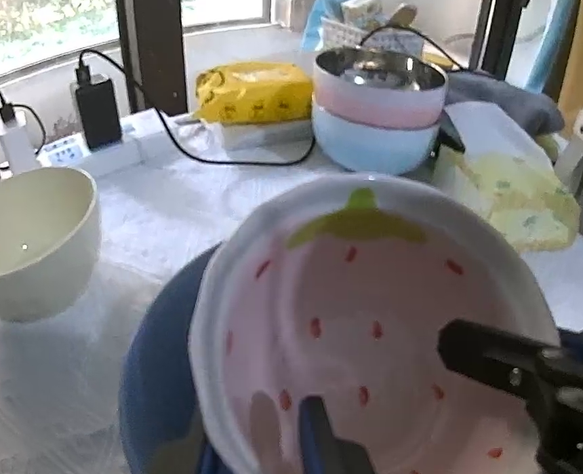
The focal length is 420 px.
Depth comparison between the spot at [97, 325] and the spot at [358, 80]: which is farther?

the spot at [358, 80]

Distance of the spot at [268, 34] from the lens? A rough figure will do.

roughly 79 in

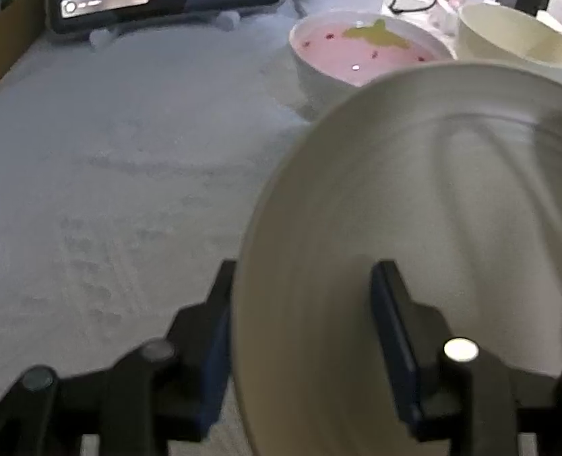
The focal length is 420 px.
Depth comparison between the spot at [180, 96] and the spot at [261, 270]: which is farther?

the spot at [180, 96]

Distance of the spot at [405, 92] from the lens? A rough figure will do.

roughly 5 in

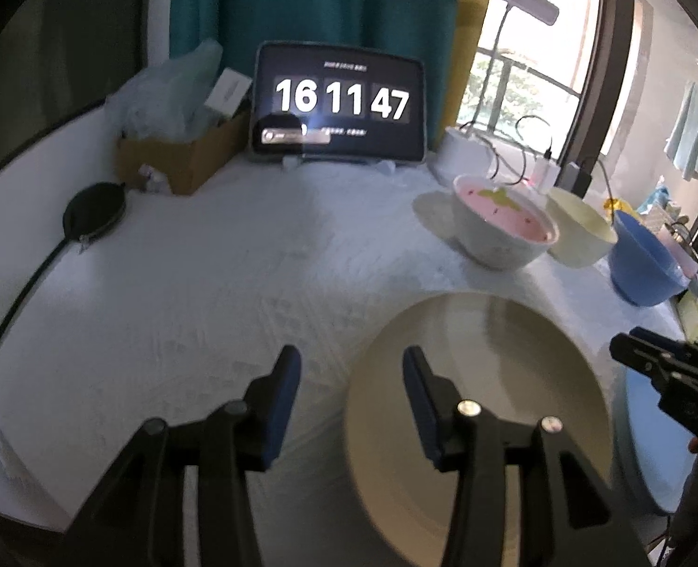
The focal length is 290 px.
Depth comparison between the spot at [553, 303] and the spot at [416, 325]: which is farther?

the spot at [553, 303]

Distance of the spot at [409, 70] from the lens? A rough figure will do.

roughly 13 in

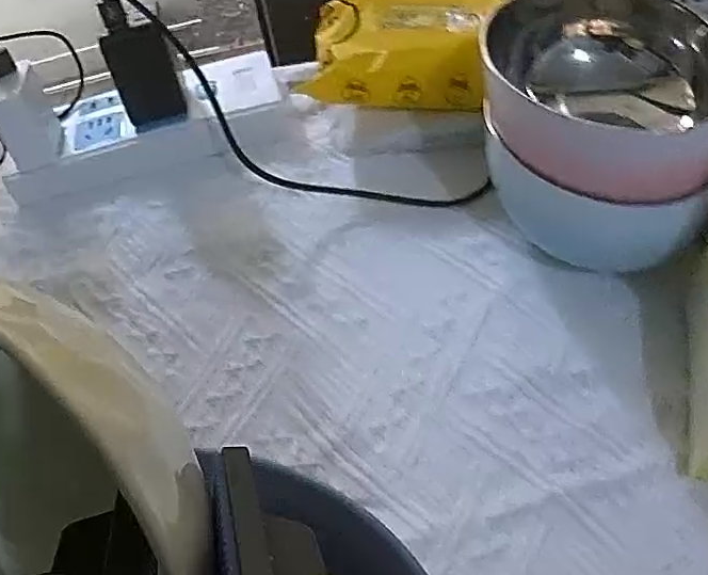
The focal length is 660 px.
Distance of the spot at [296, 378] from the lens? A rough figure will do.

roughly 11 in

